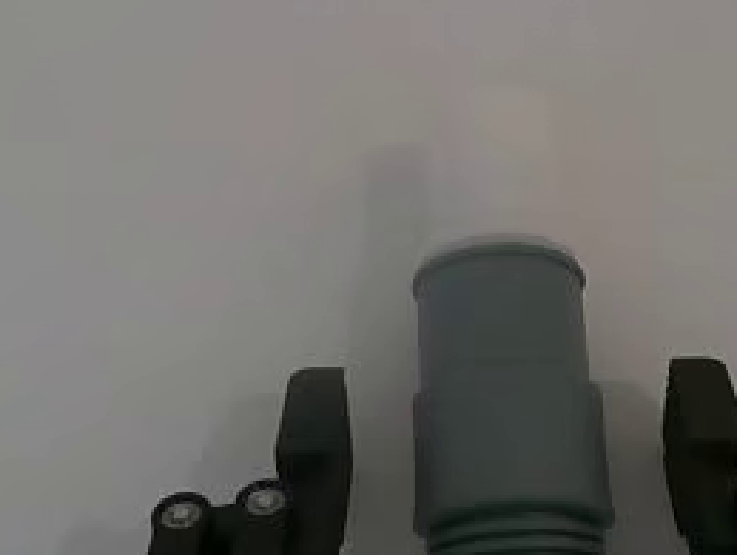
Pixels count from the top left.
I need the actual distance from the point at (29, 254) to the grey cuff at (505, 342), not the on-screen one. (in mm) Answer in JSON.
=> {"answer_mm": 88}
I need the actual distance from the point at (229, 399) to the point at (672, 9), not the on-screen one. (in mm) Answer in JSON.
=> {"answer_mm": 107}
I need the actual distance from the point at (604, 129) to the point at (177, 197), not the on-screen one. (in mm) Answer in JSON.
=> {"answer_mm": 76}
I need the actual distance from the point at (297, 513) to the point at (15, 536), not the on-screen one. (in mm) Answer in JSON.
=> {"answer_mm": 53}
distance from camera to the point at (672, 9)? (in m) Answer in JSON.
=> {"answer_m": 0.205}
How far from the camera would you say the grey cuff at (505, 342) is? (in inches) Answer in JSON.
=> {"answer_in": 6.2}
